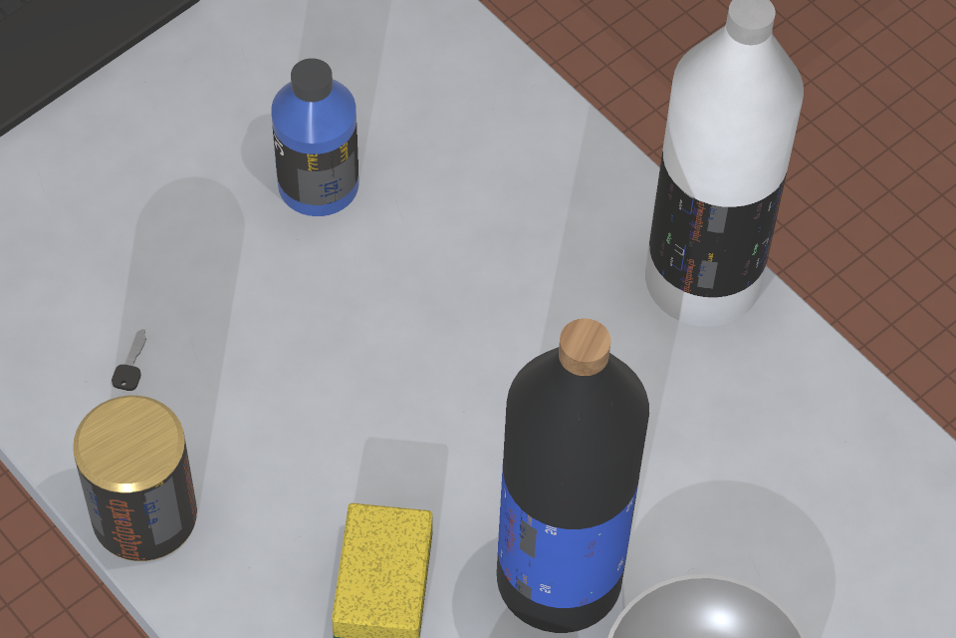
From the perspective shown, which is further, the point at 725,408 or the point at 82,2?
the point at 82,2

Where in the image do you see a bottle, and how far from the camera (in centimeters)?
(723, 169), 158.6 centimeters

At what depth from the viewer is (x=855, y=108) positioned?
113.67 inches

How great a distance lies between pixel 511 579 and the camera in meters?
1.59

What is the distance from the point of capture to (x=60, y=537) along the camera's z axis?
2554mm

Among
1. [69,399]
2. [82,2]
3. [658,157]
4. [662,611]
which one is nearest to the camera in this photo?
[662,611]

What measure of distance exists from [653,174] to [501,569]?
37.9cm

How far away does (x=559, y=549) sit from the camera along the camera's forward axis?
1.51m

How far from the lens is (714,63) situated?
5.051 ft

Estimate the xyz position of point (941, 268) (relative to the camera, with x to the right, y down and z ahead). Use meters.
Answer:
(0.544, -0.059, 2.763)

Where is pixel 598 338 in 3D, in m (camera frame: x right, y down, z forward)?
(0.071, 0.011, 1.378)

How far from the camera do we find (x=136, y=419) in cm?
157.4

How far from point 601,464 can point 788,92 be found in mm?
302

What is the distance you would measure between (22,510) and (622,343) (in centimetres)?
104.3

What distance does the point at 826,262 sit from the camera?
9.070 feet

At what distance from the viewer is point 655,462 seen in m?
1.69

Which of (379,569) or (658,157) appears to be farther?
(658,157)

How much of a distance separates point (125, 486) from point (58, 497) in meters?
0.14
